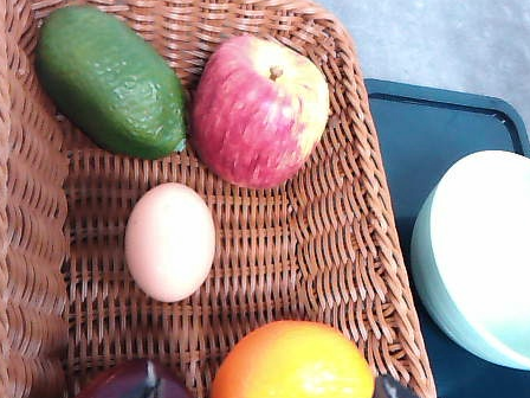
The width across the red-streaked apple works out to sixty-seven millimetres.
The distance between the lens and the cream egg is two hundred fifty millimetres.
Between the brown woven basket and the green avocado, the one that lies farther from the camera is the green avocado.
